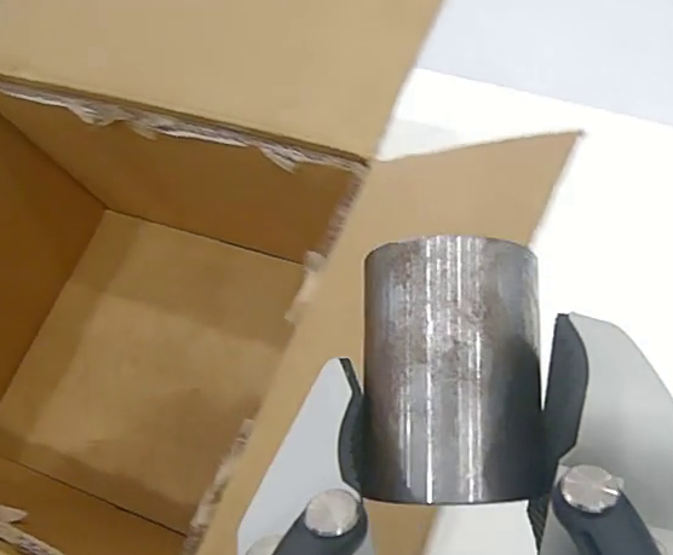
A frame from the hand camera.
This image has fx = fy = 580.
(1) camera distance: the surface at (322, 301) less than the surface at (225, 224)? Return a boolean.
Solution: True
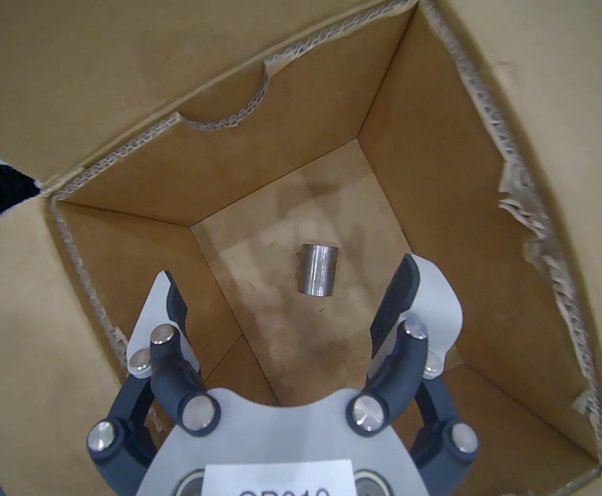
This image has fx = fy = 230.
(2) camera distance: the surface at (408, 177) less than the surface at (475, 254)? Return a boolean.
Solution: False
